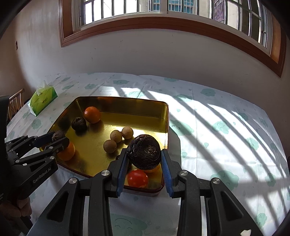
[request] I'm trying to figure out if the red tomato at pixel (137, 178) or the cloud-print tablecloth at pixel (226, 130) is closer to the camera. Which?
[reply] red tomato
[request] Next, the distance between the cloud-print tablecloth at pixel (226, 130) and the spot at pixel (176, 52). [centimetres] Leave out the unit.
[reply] 42.1
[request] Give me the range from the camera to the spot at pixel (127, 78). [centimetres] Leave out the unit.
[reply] 43.4
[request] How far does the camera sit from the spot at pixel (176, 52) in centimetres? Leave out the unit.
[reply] 44.0
